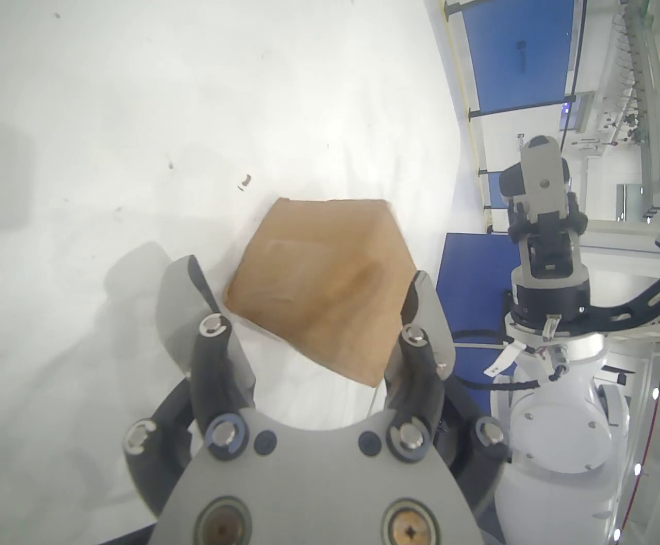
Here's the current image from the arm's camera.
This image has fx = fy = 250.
Measured from the camera, the point at (x=487, y=161) is three hundred eighty-six centimetres away.
Seen from the camera, the point at (x=281, y=266) lies at a depth of thirteen centimetres.
From the lens, the point at (x=125, y=180) is about ten centimetres away.
The point at (x=474, y=95) appears at a camera distance of two hundred ninety-seven centimetres.
Along the optical axis, the point at (x=247, y=284) is offset behind the point at (x=89, y=158) by five centimetres.
